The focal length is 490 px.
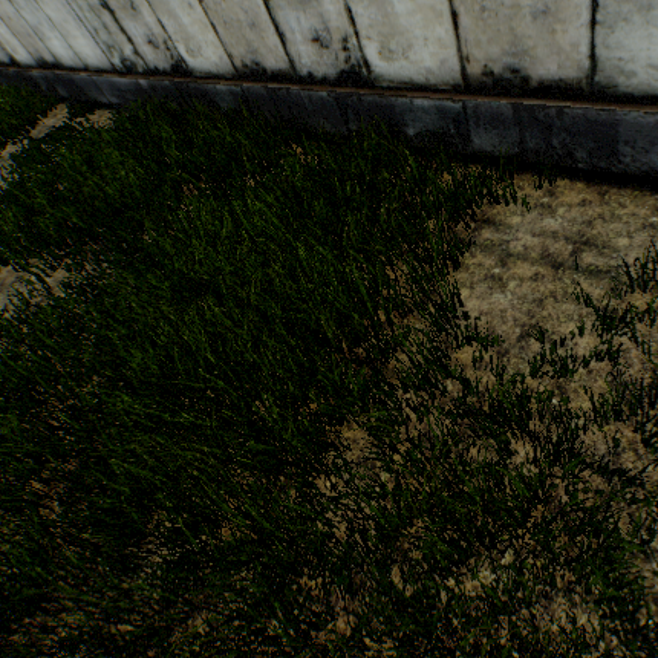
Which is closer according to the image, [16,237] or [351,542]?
[351,542]

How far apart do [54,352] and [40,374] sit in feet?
1.00

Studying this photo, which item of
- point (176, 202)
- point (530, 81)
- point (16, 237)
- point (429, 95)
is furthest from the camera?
point (16, 237)

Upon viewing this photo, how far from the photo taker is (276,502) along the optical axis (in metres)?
3.41

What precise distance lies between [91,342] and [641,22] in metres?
5.87

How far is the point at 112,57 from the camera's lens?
9090 mm

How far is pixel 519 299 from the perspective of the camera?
13.3 feet

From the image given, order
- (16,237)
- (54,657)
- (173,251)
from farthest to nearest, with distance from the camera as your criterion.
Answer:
(16,237) → (173,251) → (54,657)

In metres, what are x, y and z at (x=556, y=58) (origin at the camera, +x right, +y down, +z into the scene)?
(1.90, -2.25, 3.87)

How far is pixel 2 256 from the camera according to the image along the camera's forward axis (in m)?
7.94

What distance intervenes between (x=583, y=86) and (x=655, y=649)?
158 inches

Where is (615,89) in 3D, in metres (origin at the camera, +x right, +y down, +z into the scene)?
(2.34, -1.95, 3.73)

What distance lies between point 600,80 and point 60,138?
1045 centimetres

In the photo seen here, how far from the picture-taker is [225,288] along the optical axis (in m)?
5.07

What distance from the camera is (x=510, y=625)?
2.48 metres

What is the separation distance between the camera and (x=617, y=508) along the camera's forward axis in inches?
107

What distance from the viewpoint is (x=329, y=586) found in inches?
126

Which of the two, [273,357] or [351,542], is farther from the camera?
[273,357]

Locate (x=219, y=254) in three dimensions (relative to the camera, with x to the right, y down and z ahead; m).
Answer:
(-1.13, -0.79, 5.38)

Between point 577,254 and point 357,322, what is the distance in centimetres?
203

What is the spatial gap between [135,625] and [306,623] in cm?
123

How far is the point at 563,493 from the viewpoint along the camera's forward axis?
3022 mm

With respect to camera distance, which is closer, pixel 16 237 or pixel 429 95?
pixel 429 95
